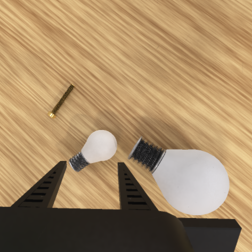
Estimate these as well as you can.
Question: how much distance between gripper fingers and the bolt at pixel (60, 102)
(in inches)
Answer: Right now, the bolt at pixel (60, 102) is 4.6 in from the gripper tips.

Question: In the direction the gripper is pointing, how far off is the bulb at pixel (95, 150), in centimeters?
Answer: Ignoring sideways offset, the bulb at pixel (95, 150) is ahead of the fingertips along the gripper's pointing direction by 5.8 cm.

